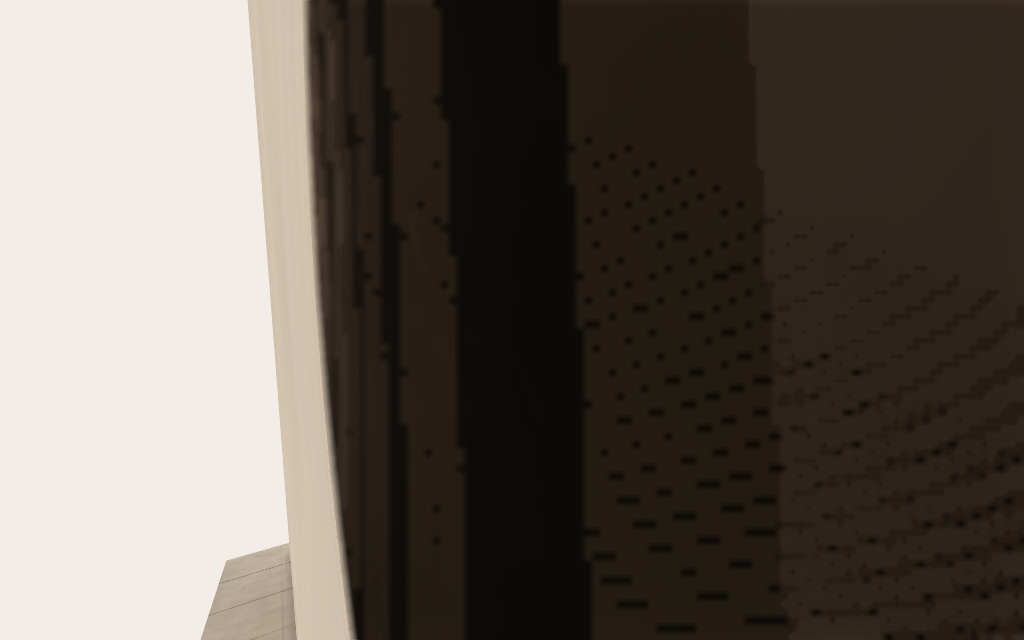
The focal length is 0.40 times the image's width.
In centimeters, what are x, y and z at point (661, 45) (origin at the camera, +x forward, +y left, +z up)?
(15.9, -5.5, 10.1)

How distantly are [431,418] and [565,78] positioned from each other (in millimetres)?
325

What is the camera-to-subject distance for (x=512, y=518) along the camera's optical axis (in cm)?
28.9

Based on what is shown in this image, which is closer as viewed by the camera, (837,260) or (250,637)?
(837,260)

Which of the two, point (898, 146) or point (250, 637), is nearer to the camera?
point (898, 146)

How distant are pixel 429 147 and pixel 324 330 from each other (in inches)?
39.74

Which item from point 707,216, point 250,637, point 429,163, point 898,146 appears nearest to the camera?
point 898,146

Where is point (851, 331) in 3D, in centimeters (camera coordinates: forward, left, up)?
(11.3, -8.9, -0.3)

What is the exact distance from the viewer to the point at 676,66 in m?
0.154

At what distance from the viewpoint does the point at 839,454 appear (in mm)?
117

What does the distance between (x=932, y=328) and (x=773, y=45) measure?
0.088 meters

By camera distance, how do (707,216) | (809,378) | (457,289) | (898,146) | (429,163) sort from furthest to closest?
(429,163) → (457,289) → (707,216) → (809,378) → (898,146)

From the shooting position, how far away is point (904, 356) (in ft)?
0.340

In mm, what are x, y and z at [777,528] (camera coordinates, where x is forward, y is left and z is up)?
(133, -82, -64)

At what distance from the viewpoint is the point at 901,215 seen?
0.336ft

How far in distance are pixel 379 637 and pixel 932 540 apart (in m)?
0.923

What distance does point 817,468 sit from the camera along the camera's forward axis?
0.122 metres

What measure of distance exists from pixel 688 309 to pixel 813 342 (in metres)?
0.042

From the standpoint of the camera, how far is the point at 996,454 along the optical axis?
91 mm

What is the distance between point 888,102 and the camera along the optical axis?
0.103 m

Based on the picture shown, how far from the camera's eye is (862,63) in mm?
107

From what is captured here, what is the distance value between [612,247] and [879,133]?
0.096 m

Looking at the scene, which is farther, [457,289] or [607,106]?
[457,289]
